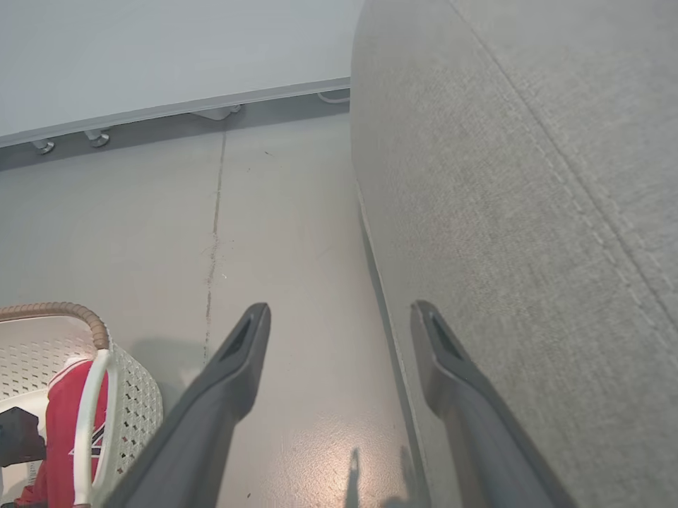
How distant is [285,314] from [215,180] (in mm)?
295

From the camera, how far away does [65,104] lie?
56.8 centimetres

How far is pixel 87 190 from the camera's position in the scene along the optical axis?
0.611 metres

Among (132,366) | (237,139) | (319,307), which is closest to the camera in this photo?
(132,366)

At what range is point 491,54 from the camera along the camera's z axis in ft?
0.538

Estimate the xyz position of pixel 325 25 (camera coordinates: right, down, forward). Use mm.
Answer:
(-22, -366, 551)

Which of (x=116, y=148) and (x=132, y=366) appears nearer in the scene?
(x=132, y=366)

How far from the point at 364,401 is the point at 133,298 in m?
0.341

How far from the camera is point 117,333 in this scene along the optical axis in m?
0.451

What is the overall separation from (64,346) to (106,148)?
49.6 cm

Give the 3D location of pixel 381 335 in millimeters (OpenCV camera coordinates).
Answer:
(51, 100, 434)

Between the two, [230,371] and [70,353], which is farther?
[70,353]

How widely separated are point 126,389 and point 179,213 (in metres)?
0.332

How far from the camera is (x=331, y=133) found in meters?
0.663

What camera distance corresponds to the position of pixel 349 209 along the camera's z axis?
21.69 inches

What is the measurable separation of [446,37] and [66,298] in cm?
56.6

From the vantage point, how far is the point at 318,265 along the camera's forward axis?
49.6 centimetres

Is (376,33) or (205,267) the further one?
(205,267)

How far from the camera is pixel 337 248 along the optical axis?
512mm

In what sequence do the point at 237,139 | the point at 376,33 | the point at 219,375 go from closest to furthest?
1. the point at 219,375
2. the point at 376,33
3. the point at 237,139

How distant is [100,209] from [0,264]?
16.7 centimetres

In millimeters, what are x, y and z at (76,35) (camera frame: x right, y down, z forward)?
(-385, -321, 489)

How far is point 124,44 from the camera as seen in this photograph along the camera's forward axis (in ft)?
1.683
